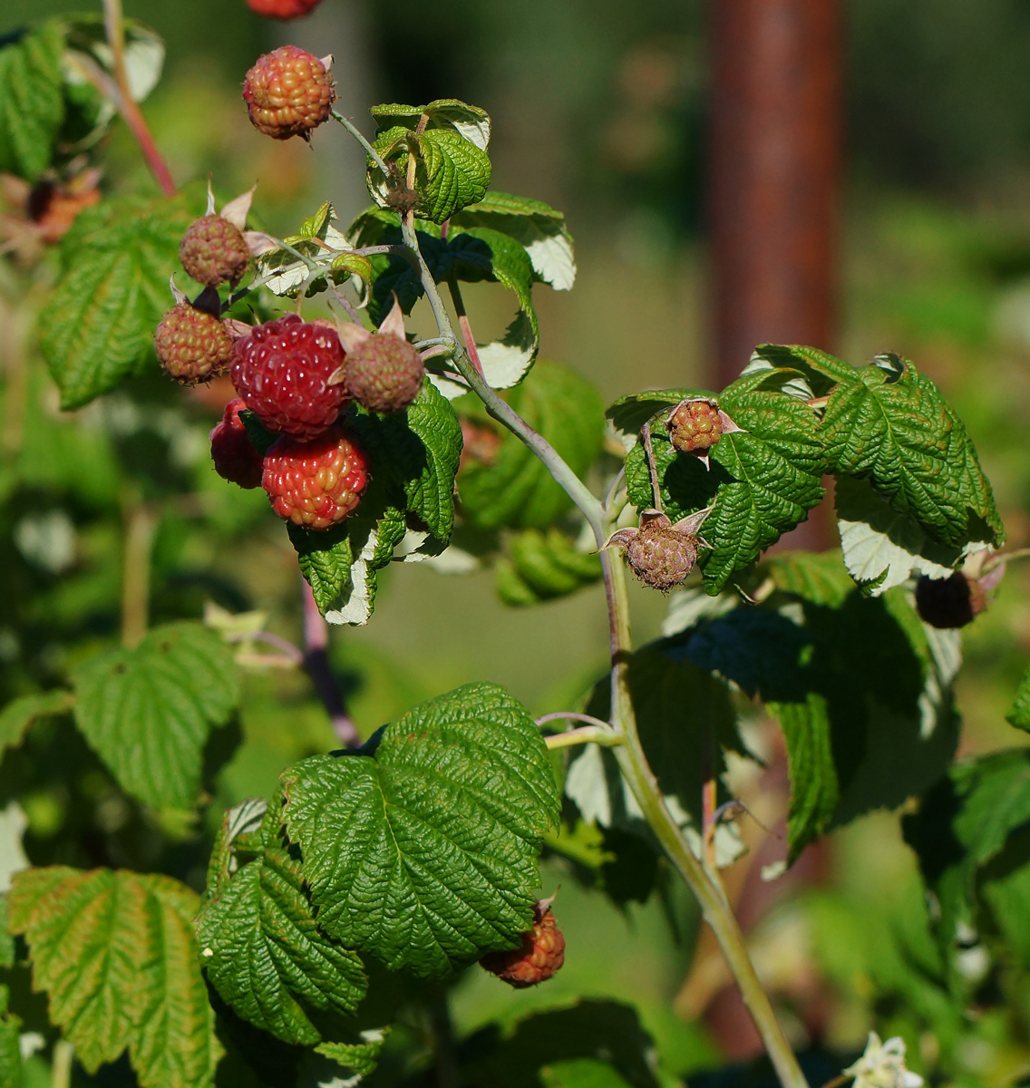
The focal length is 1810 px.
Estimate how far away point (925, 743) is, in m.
0.36
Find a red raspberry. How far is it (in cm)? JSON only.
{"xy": [290, 375], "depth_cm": 26.2}
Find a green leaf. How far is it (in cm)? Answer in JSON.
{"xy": [428, 831], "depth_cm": 28.6}
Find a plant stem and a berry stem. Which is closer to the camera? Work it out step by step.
Plant stem: pixel (325, 670), depth ≈ 38.1 cm
Berry stem: pixel (495, 401), depth ≈ 28.0 cm
Depths: 28.0 < 38.1
Closer to the camera: berry stem
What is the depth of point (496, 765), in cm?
28.9
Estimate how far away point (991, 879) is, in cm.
38.4
